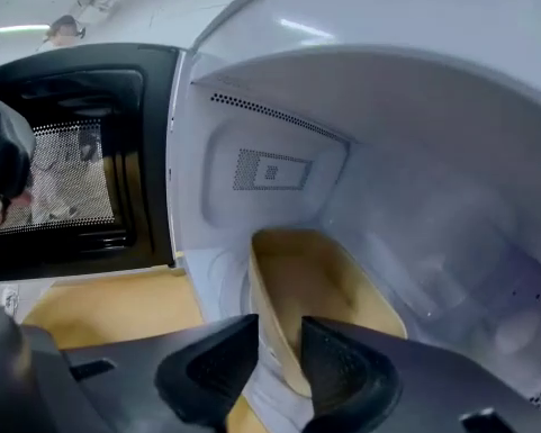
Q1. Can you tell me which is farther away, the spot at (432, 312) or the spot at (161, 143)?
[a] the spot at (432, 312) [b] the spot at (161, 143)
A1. [a] the spot at (432, 312)

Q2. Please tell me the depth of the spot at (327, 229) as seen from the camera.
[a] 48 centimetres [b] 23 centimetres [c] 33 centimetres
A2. [c] 33 centimetres

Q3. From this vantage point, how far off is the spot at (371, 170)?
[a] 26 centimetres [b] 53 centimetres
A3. [a] 26 centimetres

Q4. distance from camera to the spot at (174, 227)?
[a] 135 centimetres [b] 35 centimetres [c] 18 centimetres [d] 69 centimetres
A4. [c] 18 centimetres

